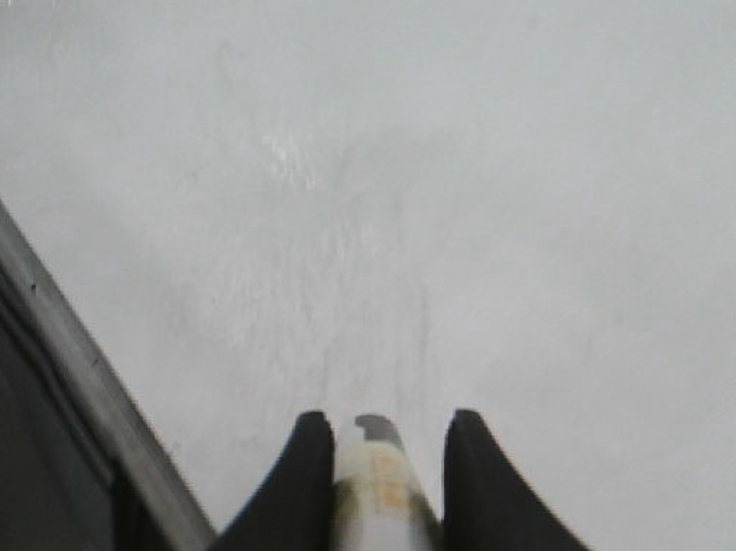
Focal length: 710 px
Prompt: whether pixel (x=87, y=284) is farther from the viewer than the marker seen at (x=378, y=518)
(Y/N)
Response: Y

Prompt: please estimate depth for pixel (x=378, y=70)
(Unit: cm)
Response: 32.1 centimetres

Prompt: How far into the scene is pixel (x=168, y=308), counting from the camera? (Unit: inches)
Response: 13.5 inches

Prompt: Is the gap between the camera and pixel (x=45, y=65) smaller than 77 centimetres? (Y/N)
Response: Y

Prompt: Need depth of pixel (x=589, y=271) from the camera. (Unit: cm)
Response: 26.4 centimetres

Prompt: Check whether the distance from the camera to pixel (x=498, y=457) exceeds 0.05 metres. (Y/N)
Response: Y

